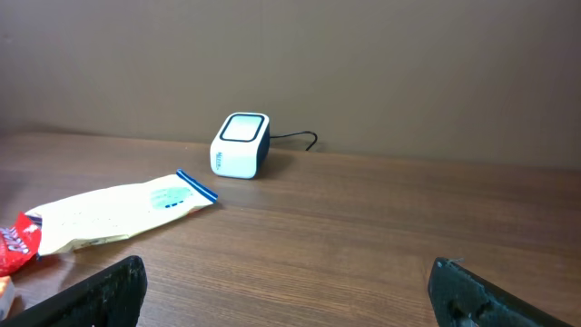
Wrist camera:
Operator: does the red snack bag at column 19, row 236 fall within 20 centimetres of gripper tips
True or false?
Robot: False.
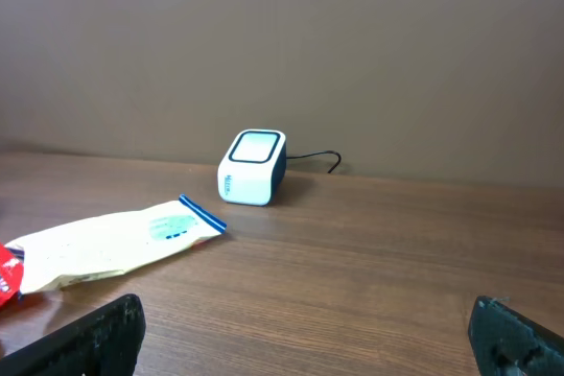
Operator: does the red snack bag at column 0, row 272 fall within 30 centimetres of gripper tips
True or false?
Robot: False.
